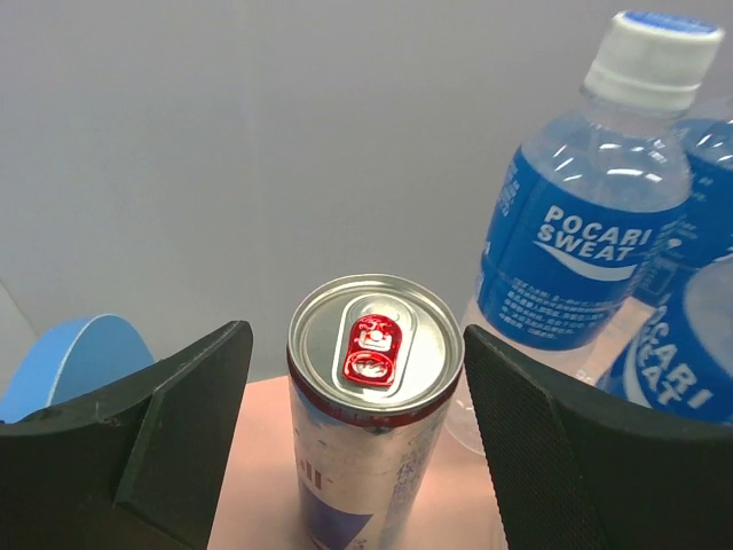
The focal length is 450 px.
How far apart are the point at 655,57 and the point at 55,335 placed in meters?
0.20

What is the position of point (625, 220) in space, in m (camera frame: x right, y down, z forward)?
(0.084, -0.018, 0.139)

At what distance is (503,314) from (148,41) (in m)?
0.43

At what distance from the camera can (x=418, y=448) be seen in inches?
5.43

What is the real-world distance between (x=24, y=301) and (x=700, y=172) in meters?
0.80

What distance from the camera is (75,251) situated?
0.60 metres

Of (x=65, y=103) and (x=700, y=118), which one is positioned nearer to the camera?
(x=700, y=118)

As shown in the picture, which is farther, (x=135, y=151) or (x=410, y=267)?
(x=410, y=267)

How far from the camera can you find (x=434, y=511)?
0.734 ft

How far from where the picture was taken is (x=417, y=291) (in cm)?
14.4

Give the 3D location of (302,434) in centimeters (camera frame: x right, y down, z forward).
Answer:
(-1.7, 4.9, 14.1)

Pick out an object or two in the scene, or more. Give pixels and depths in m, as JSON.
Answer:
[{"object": "can", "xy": [367, 401], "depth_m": 0.117}, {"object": "blue side panel", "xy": [80, 361], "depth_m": 0.133}, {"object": "Pocari Sweat bottles", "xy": [584, 264], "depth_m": 0.150}, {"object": "pink top board", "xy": [258, 458], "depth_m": 0.237}]

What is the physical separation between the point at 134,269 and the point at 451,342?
23.42 inches

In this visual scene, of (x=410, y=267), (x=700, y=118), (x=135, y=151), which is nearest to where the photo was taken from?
(x=700, y=118)

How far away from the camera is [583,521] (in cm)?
7.0

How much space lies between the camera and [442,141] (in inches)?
19.84

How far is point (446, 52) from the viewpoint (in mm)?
442

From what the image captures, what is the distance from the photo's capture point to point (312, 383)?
0.12m
